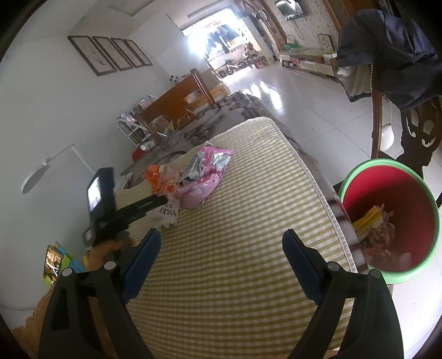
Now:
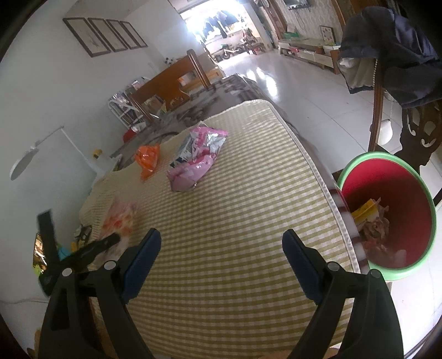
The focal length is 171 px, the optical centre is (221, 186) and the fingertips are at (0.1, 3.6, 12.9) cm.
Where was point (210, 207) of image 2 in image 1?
[217, 222]
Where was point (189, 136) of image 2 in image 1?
[196, 155]
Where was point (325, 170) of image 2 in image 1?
[324, 182]
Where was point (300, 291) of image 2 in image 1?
[302, 296]
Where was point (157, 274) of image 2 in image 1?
[168, 286]
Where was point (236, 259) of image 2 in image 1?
[242, 269]
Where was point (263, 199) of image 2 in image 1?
[267, 213]
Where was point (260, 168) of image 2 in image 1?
[264, 184]
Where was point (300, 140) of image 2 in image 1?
[300, 155]
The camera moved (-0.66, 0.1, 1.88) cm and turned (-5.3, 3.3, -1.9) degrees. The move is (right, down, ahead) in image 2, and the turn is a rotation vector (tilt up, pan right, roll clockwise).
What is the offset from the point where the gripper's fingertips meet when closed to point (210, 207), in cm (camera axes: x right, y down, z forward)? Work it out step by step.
Match in image 1: (217, 222)
Lens distortion: small
With the camera's turn undone = (217, 222) rotated by (5.3, -3.3, 1.9) degrees = (206, 206)
Disparity in x = 206 - 210 = -4 px, too small to triangulate
Depth by eye ≈ 26.8 cm
Right of the camera = (x - centre x) * depth / focal length = (210 - 221) * 26.8 / 171 = -1.7 cm
Down from the camera = (y - centre y) * depth / focal length = (207 - 186) * 26.8 / 171 = 3.3 cm
Offset = (right, down, depth) - fingertips = (-1.7, 3.3, 26.8) - (0.1, 3.6, 12.9) = (-1.8, -0.3, 13.9) cm
Between the fingers? no
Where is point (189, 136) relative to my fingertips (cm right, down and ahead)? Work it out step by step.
Match in image 1: (196, 155)
Lens distortion: small
With the camera's turn undone = (196, 155) rotated by (5.3, -3.3, 1.9) degrees = (187, 137)
Disparity in x = 187 - 189 = -2 px, too small to triangulate
Depth by eye ≈ 33.5 cm
Right of the camera ≈ -6.4 cm
Down from the camera ≈ -10.2 cm
Offset = (right, down, depth) - fingertips = (-6.4, -10.2, 33.5) - (0.1, 3.6, 12.9) = (-6.5, -13.8, 20.6) cm
Between the fingers? no
